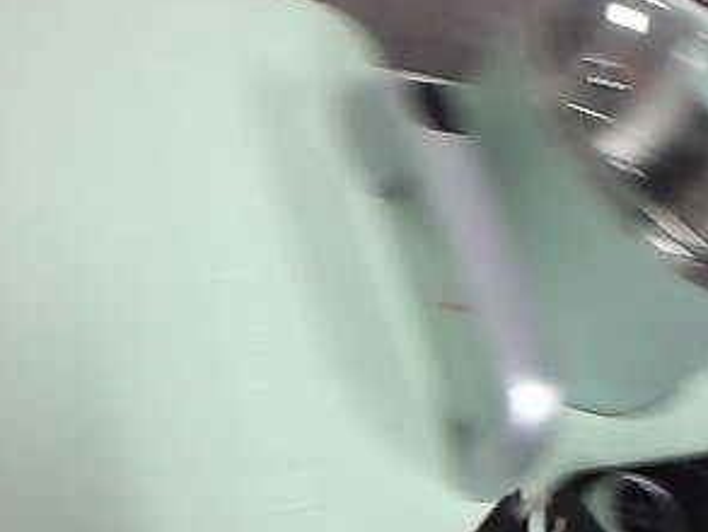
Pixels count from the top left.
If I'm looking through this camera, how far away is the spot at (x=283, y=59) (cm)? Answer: It's roughly 38.8 centimetres from the lens.
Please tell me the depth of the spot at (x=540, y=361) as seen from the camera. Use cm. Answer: Depth: 30.4 centimetres.
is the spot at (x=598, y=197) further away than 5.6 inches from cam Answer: Yes
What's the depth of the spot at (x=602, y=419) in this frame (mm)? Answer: Roughly 407 millimetres from the viewpoint.
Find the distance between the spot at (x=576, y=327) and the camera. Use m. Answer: Around 0.380 metres.
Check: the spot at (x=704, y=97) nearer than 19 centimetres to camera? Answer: No
